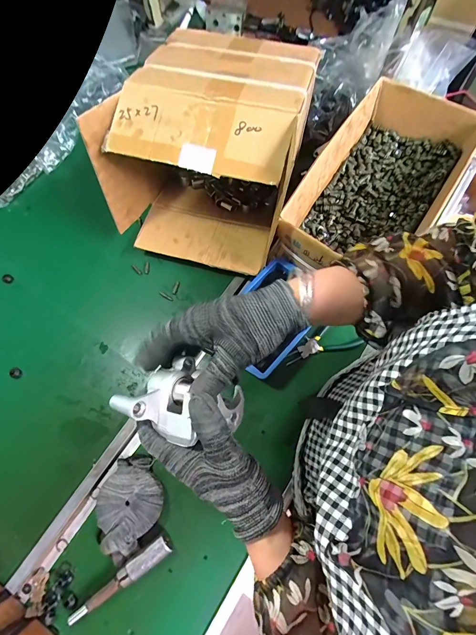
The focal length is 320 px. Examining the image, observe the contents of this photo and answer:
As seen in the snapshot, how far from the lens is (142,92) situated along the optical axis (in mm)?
490

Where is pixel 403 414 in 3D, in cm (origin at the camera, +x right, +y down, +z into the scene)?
(11.2, 6.5, 21.4)

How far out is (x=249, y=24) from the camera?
91.0 centimetres

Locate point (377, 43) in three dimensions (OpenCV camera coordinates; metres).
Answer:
(0.312, -0.611, 0.705)

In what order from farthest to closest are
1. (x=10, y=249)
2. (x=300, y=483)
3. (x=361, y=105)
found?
1. (x=10, y=249)
2. (x=361, y=105)
3. (x=300, y=483)

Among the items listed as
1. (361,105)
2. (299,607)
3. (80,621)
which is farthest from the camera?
(361,105)

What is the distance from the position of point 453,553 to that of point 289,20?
1308mm

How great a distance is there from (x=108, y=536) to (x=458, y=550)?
1.654 feet

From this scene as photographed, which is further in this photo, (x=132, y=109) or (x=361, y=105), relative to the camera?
(x=361, y=105)

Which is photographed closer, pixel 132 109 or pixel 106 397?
pixel 132 109

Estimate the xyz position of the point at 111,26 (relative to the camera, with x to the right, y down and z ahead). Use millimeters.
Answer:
(-323, -746, 810)

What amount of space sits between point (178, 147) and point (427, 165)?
1.637ft

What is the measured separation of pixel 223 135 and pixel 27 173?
0.560 metres

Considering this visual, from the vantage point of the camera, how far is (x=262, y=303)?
0.867ft

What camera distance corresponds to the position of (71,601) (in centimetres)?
48.2

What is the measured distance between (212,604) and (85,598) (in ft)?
0.634

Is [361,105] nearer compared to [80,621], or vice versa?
[80,621]

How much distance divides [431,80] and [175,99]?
0.658m

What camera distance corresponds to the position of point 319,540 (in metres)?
0.226

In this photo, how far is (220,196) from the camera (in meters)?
0.686

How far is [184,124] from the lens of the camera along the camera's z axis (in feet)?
1.563

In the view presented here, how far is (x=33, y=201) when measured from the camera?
2.463 feet

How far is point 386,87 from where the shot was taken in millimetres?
636
